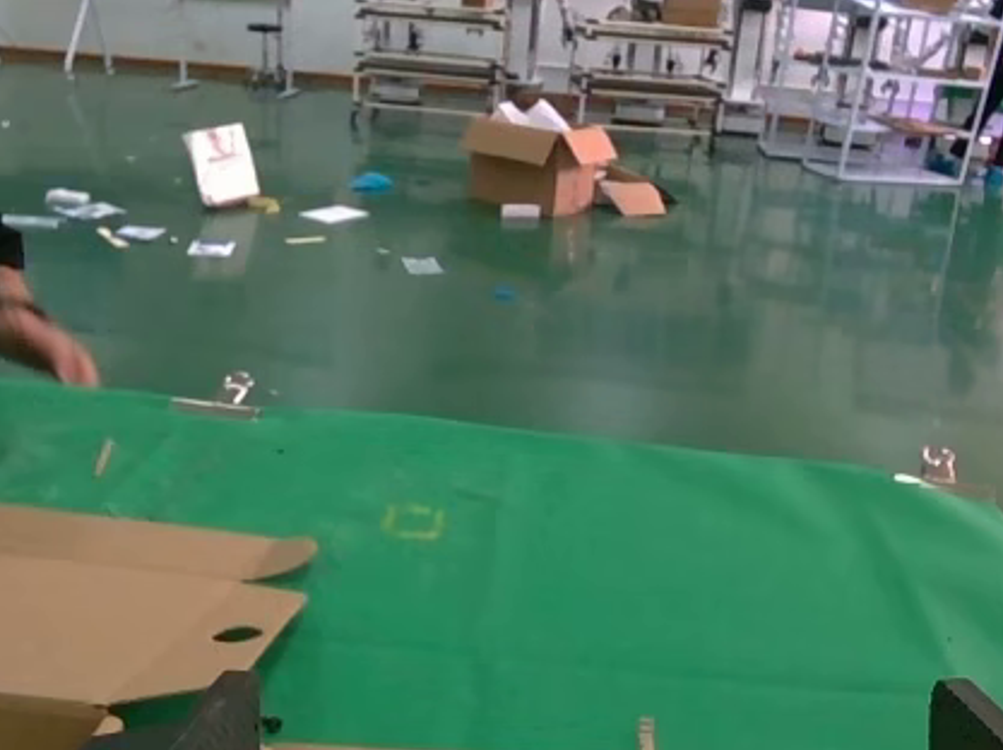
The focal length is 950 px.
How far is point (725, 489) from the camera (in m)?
0.726
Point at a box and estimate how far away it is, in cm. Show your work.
Location: (520, 164)
Opposite edges: (470, 162), (594, 173)
Size in the image = sqrt((594 - 470)^2 + (173 - 162)^2) = 124 px
Real size: about 58.4 cm
Depth = focal length * real size / size in the image = 950 * 58.4 / 124 = 447.4 cm
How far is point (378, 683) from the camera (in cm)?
49.4
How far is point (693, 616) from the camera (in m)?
0.572
